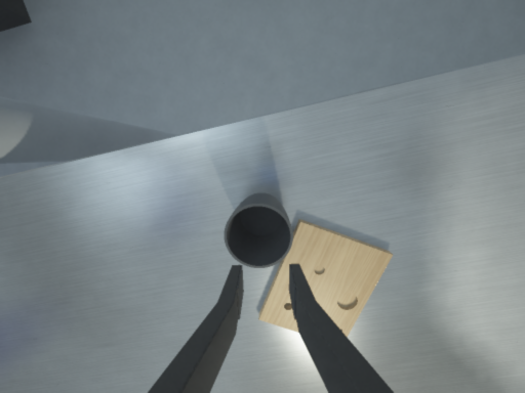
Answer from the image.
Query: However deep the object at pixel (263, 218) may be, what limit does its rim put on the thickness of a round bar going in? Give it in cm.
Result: About 6 cm
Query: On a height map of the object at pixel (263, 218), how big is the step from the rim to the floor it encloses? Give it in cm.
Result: About 6 cm
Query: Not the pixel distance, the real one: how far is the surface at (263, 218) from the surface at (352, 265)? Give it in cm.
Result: About 12 cm
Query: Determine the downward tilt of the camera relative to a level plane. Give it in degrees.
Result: About 78 degrees
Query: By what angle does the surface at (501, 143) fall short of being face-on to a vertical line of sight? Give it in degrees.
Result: About 0 degrees
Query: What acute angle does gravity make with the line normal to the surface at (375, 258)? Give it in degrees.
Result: About 0 degrees
